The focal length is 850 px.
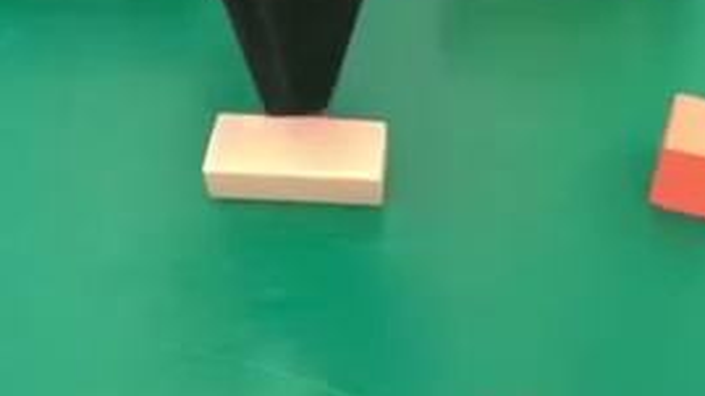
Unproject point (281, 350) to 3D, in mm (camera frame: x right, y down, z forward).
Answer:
(-21, 48, 273)

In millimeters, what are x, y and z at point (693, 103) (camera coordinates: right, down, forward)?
(122, -35, 297)

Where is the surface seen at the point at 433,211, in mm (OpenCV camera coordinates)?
(30, 5, 309)

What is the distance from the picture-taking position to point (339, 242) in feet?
0.99

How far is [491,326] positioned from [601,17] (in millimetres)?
176

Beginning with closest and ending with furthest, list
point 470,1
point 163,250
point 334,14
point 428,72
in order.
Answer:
point 334,14
point 163,250
point 428,72
point 470,1

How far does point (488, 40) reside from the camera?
372 mm

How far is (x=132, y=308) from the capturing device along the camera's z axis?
0.947 ft

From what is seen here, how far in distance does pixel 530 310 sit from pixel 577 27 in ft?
0.51

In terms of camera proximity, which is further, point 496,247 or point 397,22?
point 397,22

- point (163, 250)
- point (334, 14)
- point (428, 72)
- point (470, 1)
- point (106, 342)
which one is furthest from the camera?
point (470, 1)

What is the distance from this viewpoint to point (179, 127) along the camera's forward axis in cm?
34.3

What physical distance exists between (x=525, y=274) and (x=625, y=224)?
0.04 m

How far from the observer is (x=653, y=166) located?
317mm

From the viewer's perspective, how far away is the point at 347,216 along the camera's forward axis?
1.015ft

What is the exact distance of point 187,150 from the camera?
33.5 cm

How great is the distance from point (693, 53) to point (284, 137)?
181 mm

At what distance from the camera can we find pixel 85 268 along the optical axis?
0.986 ft

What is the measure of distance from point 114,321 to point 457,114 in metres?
0.15

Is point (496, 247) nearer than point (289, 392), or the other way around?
point (289, 392)

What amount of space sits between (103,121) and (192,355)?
0.368ft

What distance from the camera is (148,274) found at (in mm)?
297
